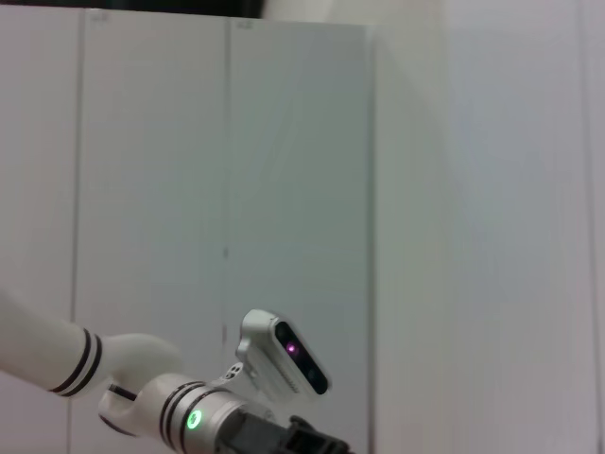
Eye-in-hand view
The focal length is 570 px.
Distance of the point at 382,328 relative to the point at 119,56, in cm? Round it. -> About 88 cm.
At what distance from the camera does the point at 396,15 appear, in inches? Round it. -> It's roughly 46 in from the lens.
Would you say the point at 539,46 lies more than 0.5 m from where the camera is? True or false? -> True.
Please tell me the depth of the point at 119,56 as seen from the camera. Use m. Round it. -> I'd estimate 1.36 m.
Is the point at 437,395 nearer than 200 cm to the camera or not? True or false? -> True.
